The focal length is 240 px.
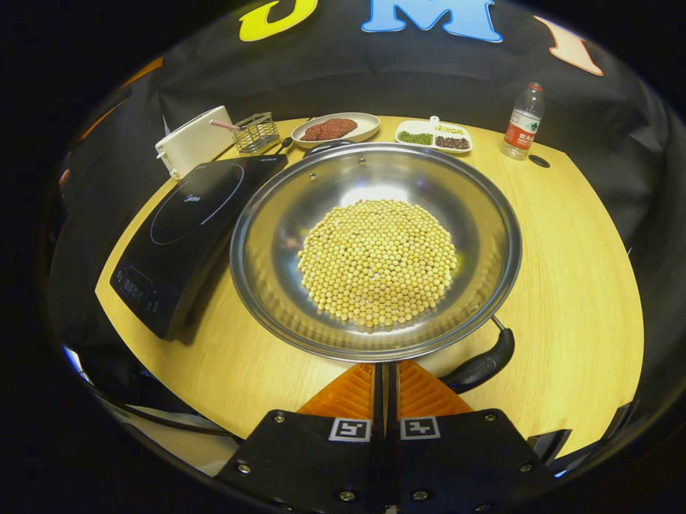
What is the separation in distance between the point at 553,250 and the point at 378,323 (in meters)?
0.263

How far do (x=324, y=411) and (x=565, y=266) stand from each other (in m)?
0.324

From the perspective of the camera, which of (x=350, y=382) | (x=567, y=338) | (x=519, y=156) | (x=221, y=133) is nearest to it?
(x=350, y=382)

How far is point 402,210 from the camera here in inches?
9.83

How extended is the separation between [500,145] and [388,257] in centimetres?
46.0

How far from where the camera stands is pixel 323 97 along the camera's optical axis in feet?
1.796

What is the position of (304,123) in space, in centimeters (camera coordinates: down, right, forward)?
(-38.0, -11.3, 48.8)

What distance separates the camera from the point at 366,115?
0.483 meters

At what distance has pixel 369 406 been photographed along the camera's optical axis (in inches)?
3.26

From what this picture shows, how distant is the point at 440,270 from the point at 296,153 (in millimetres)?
407

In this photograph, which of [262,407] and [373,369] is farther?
[262,407]

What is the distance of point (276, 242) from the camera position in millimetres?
228

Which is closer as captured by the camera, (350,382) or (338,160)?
(350,382)

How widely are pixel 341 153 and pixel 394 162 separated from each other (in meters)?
0.063

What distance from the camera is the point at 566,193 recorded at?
0.268 meters

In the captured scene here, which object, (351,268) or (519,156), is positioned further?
(519,156)

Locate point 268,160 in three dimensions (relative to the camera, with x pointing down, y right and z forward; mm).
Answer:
(-185, -134, 348)

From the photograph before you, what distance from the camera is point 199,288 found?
9.48 inches

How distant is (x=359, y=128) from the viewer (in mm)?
481

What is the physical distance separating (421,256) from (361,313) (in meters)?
0.085

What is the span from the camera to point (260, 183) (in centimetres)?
31.1

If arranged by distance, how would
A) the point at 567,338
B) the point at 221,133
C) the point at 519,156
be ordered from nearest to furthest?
the point at 567,338, the point at 519,156, the point at 221,133

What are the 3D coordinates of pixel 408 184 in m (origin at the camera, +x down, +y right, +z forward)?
(-0.096, 0.073, 0.247)
